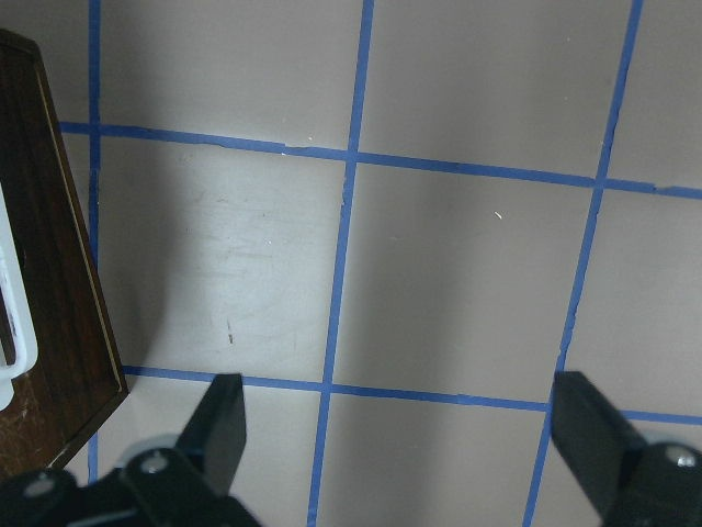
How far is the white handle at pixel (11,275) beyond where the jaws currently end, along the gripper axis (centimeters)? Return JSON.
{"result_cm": 16.0}
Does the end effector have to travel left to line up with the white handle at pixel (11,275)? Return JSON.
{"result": true}
